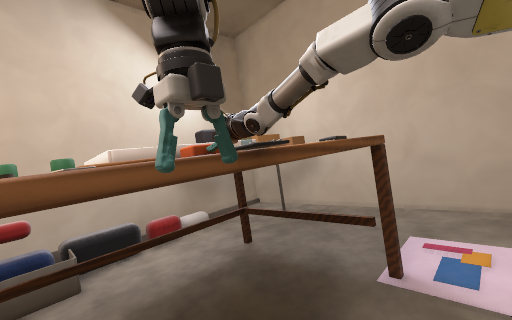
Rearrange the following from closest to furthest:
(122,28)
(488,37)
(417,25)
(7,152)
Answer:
(417,25) < (488,37) < (7,152) < (122,28)

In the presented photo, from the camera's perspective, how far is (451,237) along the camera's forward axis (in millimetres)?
1637

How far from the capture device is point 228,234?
96.83 inches

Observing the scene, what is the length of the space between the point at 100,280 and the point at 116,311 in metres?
0.60

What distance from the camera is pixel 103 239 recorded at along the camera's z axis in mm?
2041

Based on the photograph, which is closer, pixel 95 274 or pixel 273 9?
pixel 95 274

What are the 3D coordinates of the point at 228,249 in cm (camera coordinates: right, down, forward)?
(-23.7, 77.2, 203.9)

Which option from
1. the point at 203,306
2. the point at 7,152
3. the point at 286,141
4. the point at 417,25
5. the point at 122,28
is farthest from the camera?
the point at 122,28

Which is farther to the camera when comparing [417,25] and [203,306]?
[203,306]

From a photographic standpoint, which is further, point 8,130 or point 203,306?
point 8,130

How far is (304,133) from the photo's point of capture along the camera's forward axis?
3198 millimetres

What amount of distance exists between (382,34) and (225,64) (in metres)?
3.81

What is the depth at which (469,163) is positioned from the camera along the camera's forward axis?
2.05 metres

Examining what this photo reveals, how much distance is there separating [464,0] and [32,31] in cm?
321.0

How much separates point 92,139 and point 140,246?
62.95 inches

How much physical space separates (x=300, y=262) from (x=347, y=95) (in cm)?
197.6

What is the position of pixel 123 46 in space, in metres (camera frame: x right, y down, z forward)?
(-1.549, -1.327, 2.762)

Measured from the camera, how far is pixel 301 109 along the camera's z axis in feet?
10.46

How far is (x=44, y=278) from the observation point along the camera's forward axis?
3.766ft

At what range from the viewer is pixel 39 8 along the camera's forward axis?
89.37 inches

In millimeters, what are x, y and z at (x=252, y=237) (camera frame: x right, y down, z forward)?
(-33, 739, 2255)

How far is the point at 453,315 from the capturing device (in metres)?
0.95

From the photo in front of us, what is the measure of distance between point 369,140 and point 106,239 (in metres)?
2.21
